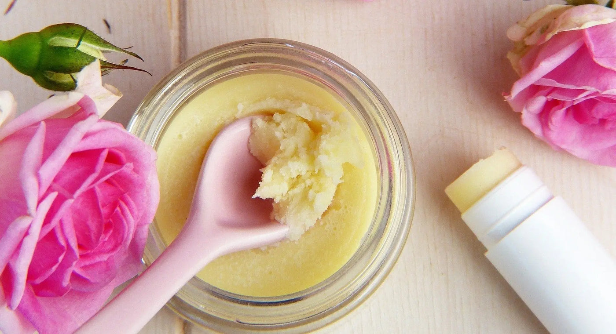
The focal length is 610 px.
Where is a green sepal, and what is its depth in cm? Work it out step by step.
Location: (81, 39)
Edge pixels: (41, 30), (142, 59)
Size in the image = √((142 − 41)² + (59 − 30)²) = 105 px
Actual size ≈ 2.1 cm
Depth = focal length × actual size / size in the image = 610 × 2.1 / 105 = 12.2 cm
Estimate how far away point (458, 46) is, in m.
0.163
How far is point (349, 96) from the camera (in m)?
0.148
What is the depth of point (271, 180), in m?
0.139
